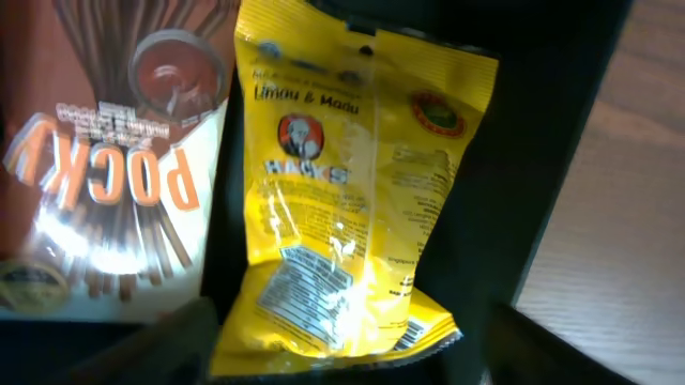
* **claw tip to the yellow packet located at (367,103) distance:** 3 in
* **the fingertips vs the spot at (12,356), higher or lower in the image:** higher
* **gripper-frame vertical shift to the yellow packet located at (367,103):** up by 2 in
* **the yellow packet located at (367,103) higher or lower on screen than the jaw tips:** higher
